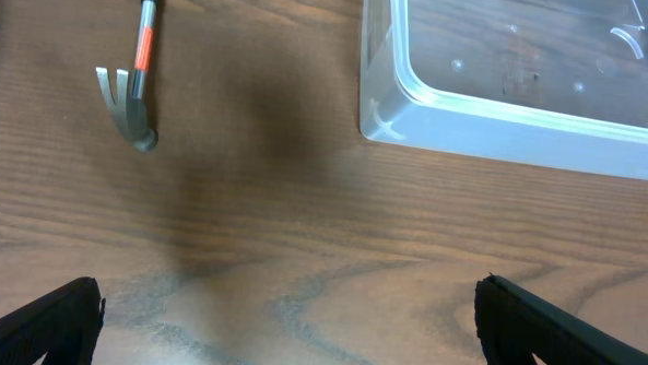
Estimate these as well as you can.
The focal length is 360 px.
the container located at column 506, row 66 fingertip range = 31 cm
